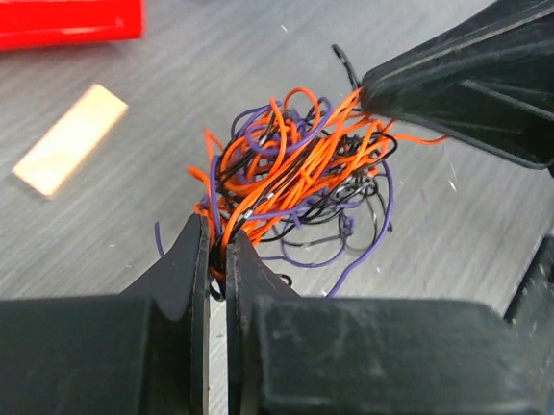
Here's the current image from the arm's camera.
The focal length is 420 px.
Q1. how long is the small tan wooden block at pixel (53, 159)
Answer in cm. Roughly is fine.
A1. ~7 cm

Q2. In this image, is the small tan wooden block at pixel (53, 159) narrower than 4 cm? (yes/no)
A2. yes

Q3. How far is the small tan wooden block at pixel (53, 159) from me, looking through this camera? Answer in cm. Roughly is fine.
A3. ~24 cm

